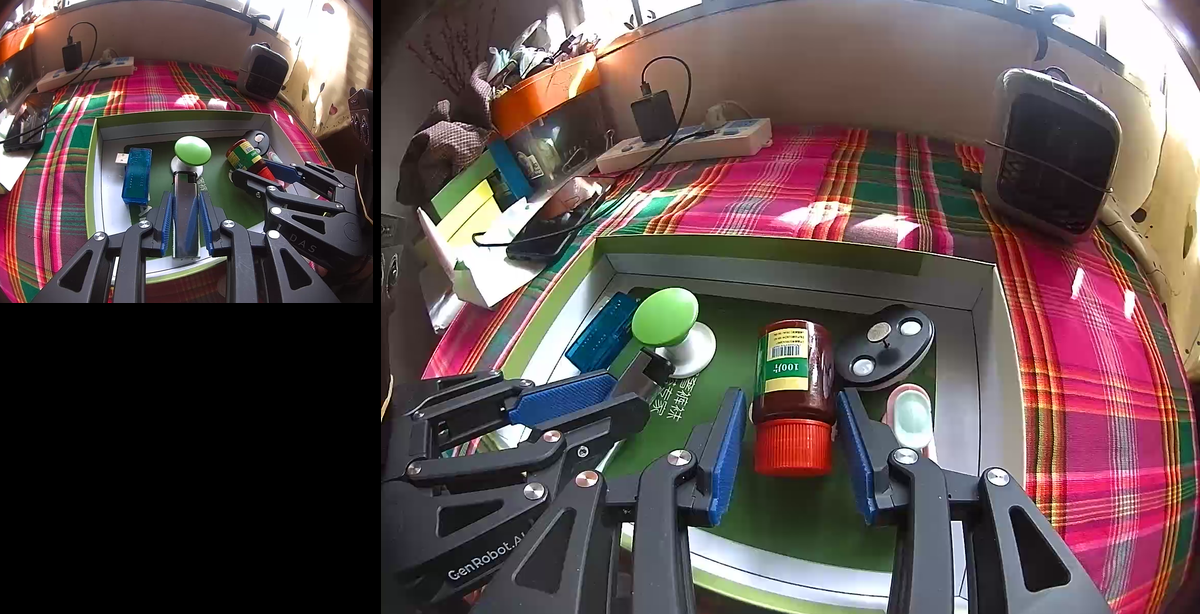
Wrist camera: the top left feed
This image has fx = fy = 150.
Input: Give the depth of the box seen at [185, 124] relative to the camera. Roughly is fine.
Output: 17 centimeters
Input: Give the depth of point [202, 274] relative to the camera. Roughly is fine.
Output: 9 centimeters
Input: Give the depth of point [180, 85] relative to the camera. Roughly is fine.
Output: 28 centimeters
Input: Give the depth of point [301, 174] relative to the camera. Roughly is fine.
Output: 13 centimeters
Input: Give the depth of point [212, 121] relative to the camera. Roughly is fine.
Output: 18 centimeters
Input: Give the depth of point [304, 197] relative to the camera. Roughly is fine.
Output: 8 centimeters
